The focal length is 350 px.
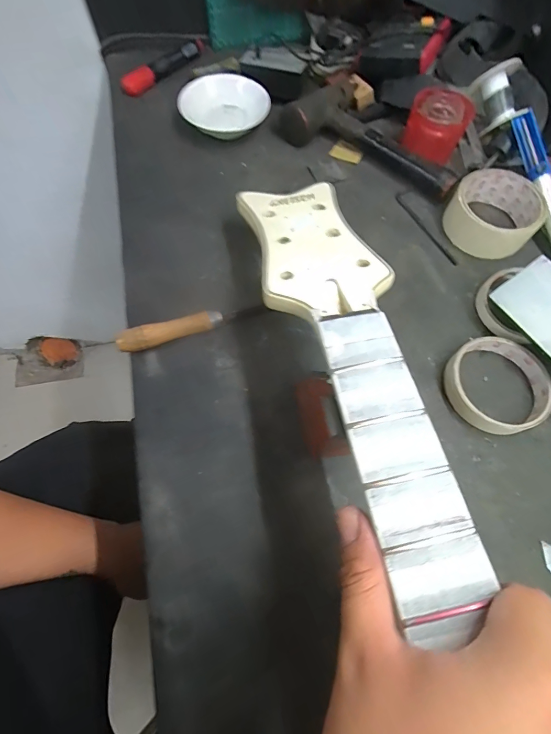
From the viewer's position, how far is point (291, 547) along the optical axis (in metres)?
0.26

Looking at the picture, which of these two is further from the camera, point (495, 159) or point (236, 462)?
point (495, 159)

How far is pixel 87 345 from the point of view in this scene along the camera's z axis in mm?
1163

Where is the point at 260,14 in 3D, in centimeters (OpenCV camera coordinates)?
(-2.2, -49.1, 48.9)

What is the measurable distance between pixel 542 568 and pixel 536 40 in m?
0.61

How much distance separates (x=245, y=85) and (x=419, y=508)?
0.50 m

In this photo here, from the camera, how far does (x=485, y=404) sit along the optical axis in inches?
12.31

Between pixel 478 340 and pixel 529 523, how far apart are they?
0.497 feet

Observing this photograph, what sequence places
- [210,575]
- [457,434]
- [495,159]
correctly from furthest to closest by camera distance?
[495,159] > [457,434] > [210,575]

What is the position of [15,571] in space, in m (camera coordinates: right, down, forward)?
(-0.274, 0.216, 0.371)

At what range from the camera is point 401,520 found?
16.9 cm

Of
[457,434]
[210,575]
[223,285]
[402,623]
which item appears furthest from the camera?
[223,285]

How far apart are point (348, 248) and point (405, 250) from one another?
0.12 metres

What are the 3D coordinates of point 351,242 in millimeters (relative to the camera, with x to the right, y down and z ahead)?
(60, -99, 278)

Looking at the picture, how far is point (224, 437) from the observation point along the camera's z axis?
290 millimetres

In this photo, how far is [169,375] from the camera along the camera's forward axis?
30.7 centimetres

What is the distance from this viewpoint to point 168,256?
365 mm

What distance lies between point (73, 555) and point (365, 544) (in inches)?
15.18

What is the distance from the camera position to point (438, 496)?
0.17 meters

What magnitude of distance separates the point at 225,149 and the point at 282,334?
257mm

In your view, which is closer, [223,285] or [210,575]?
[210,575]

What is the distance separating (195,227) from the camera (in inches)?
14.79

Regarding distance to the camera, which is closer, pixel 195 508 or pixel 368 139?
pixel 195 508
